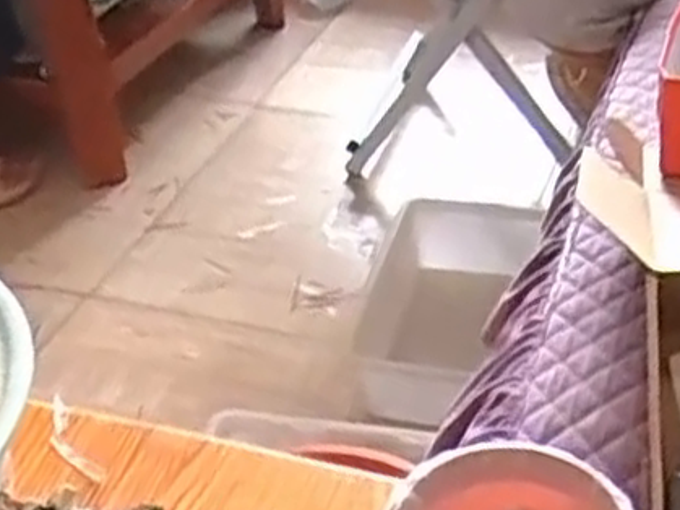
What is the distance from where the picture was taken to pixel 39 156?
195.0 cm

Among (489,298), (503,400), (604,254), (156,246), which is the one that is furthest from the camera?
(156,246)

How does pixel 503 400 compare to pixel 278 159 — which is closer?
pixel 503 400

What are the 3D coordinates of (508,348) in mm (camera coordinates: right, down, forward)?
(139, 77, 922)

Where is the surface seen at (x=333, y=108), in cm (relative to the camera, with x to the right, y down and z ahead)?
(-1.2, -27.2, 205.2)

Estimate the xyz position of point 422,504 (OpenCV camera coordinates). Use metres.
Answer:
(0.041, 0.123, 0.559)

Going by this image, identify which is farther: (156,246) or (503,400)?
(156,246)

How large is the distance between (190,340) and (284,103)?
577 mm

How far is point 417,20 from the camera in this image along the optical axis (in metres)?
2.456

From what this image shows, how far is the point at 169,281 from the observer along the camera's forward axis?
174.0cm

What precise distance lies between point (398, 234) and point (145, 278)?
40.3cm

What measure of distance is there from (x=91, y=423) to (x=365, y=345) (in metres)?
0.804

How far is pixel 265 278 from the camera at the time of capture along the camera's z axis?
5.702 ft

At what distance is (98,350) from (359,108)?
70.5 cm

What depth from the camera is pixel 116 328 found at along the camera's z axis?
1670 mm

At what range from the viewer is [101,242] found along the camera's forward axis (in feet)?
6.085

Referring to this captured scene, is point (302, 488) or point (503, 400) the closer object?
point (302, 488)

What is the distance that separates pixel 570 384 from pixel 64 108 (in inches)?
49.41

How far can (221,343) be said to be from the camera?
1.671 m

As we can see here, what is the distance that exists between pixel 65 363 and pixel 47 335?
53 millimetres

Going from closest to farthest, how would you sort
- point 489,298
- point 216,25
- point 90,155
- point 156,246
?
point 489,298
point 156,246
point 90,155
point 216,25

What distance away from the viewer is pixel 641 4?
63.18 inches

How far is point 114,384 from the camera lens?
1637mm
